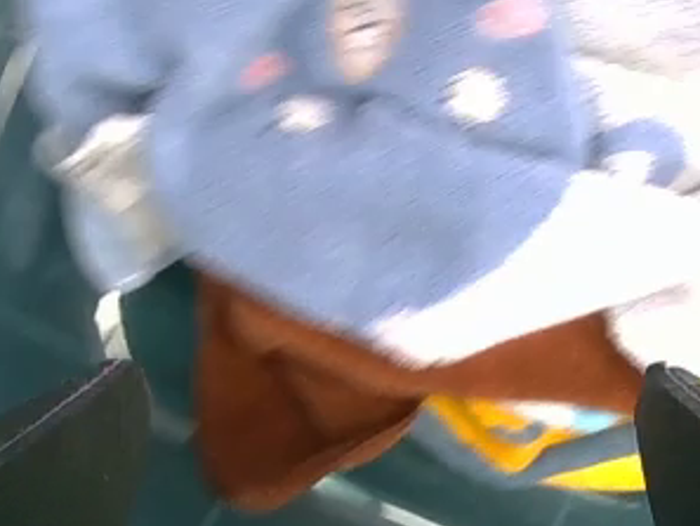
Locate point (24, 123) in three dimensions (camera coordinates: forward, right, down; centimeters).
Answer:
(25.7, -8.8, -3.8)

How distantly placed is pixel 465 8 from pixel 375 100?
2.9cm

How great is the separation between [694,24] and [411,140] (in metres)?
0.070

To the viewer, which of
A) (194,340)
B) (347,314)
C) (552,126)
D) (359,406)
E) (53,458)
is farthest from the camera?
(194,340)

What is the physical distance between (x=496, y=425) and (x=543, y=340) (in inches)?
1.77

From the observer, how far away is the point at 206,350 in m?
0.300

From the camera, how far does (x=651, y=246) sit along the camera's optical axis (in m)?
0.219

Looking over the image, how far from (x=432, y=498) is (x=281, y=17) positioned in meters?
0.176

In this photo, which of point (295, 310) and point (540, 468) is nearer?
point (295, 310)

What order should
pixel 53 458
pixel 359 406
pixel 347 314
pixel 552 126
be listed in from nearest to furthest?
pixel 53 458, pixel 552 126, pixel 347 314, pixel 359 406

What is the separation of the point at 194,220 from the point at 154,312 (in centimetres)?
9.0

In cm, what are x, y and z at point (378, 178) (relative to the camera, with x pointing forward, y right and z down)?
(21.9, 0.7, -2.0)

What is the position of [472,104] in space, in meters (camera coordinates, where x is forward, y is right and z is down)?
(0.209, 0.028, -0.036)

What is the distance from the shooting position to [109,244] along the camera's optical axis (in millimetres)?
288

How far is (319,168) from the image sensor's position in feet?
0.733

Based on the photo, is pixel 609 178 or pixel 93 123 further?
pixel 93 123

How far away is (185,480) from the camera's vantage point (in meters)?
0.316

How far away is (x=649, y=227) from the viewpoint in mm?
216

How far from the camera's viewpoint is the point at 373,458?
0.940ft

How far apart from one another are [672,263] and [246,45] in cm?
11.7

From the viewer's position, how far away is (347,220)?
22.4 centimetres

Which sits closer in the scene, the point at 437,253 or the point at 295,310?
the point at 437,253

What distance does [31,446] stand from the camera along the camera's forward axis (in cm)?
10.6
